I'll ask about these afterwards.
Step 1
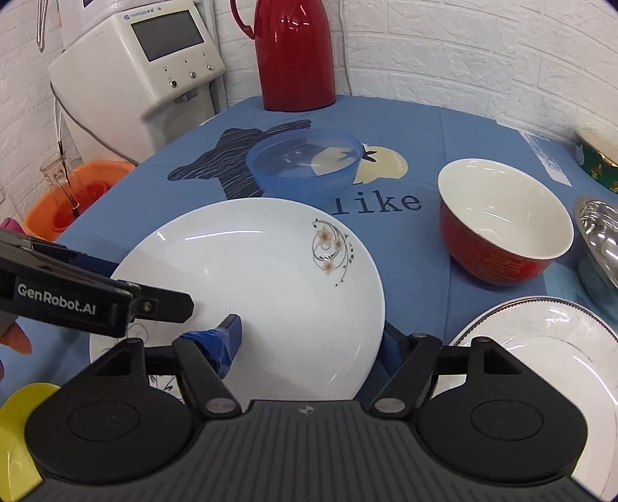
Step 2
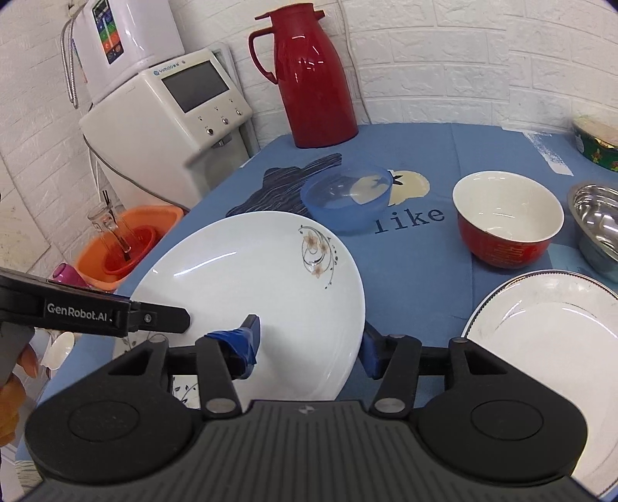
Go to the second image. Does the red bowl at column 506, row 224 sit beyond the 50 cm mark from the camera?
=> No.
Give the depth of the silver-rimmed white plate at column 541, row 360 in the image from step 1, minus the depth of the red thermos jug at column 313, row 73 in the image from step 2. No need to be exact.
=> -34 cm.
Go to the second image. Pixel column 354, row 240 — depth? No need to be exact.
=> 30 cm.
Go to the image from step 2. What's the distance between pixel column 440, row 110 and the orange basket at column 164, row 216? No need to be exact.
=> 70 cm.
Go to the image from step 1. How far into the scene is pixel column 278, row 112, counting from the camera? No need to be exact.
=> 46 cm.
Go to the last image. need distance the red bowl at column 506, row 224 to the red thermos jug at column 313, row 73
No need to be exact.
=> 41 cm.
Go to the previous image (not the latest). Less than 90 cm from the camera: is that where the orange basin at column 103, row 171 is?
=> Yes.
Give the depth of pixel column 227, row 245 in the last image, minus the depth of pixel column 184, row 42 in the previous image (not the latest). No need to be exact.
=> -23 cm.
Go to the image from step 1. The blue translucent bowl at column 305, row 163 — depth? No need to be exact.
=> 31 cm.
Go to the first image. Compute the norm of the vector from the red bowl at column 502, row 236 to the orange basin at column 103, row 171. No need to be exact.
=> 81 cm.
